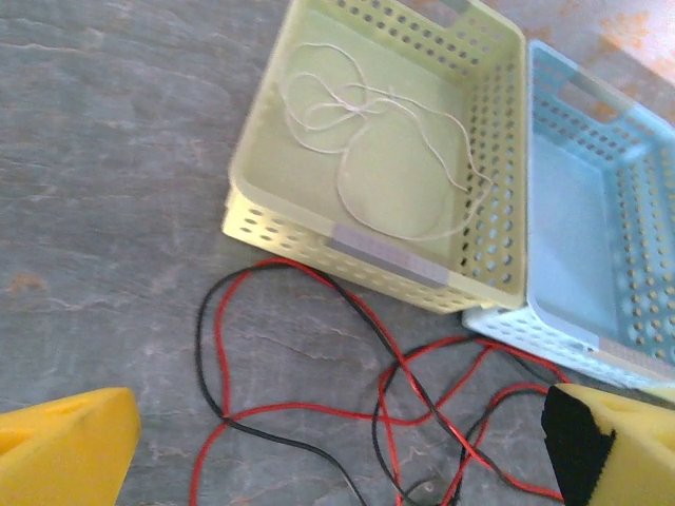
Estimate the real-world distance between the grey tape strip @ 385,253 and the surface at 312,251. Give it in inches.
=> 2.3in
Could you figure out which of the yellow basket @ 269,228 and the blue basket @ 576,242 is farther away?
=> the blue basket
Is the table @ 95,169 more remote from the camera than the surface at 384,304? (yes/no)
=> no
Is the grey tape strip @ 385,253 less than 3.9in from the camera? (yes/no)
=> no
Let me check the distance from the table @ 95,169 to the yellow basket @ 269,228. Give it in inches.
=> 5.0in
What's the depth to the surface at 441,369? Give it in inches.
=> 12.9in
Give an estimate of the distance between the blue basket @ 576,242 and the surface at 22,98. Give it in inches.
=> 20.0in
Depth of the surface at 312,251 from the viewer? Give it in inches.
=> 11.0in
